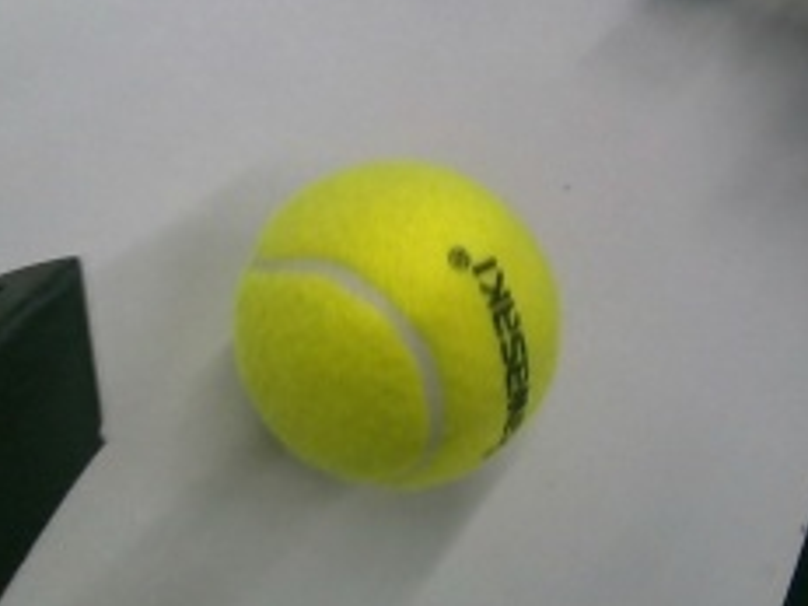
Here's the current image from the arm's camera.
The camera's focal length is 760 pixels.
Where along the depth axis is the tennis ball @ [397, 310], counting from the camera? about 12.8 cm
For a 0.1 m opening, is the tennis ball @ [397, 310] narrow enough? yes
